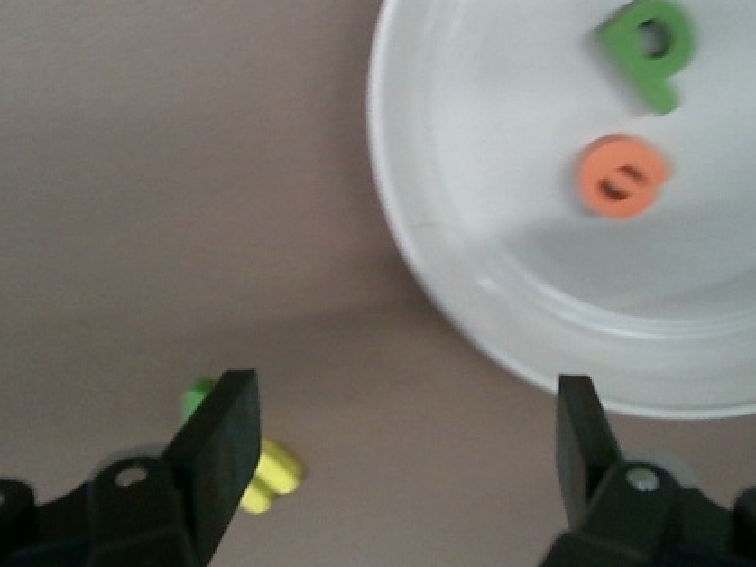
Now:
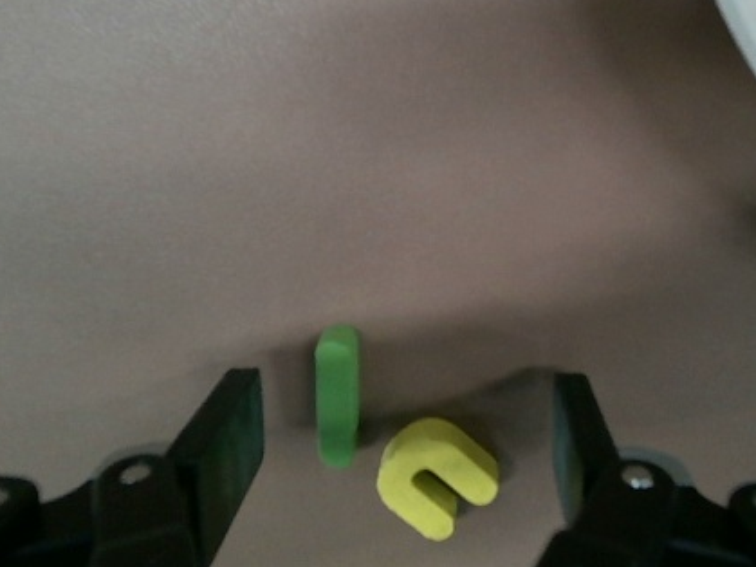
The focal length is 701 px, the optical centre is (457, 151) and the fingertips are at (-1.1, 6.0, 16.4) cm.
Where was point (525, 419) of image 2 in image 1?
[314, 441]
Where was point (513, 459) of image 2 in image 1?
[308, 466]
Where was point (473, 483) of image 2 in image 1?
[280, 479]
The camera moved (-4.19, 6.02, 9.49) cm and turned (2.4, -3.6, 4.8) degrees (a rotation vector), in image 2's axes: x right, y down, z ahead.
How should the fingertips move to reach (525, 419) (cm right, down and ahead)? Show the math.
Match in image 1: (314, 441)
Lens distortion: small
Corrected for the turn = (314, 441) rotated by (-2.4, 3.6, -4.8) degrees = (383, 482)
Disparity in x = 383 − 525 = -142 px
Pixels from centre = 383 − 457 = -74 px
Depth = (focal length × move right − pixels from centre × move ahead) / disparity = (701 × (-4.19) − (-74) × 9.49) / (-142) = (-2937.19 − (-702.26)) / (-142) = -2234.93 / (-142) = 15.7 cm
Right of the camera = (x − centre x) × depth / focal length = (525 − 457) × 15.7 / 701 = 1.5 cm
Down from the camera = (y − centre y) × depth / focal length = (419 − 151) × 15.7 / 701 = 6.0 cm
Offset = (right, down, depth) − fingertips = (1.5, 6.0, 15.7) − (-1.1, 6.0, 16.4) = (2.6, 0.0, -0.7) cm
Between the fingers? maybe
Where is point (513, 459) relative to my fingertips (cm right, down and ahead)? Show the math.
Match in image 1: (308, 466)
Lens distortion: small
Corrected for the turn = (308, 466) rotated by (-2.4, 3.6, -4.8) degrees = (379, 508)
Disparity in x = 379 − 513 = -134 px
Pixels from centre = 379 − 457 = -78 px
Depth = (focal length × move right − pixels from centre × move ahead) / disparity = (701 × (-4.19) − (-78) × 9.49) / (-134) = (-2937.19 − (-740.22)) / (-134) = -2196.97 / (-134) = 16.4 cm
Right of the camera = (x − centre x) × depth / focal length = (513 − 457) × 16.4 / 701 = 1.3 cm
Down from the camera = (y − centre y) × depth / focal length = (459 − 151) × 16.4 / 701 = 7.2 cm
Offset = (right, down, depth) − fingertips = (1.3, 7.2, 16.4) − (-1.1, 6.0, 16.4) = (2.4, 1.2, 0.0) cm
Between the fingers? maybe
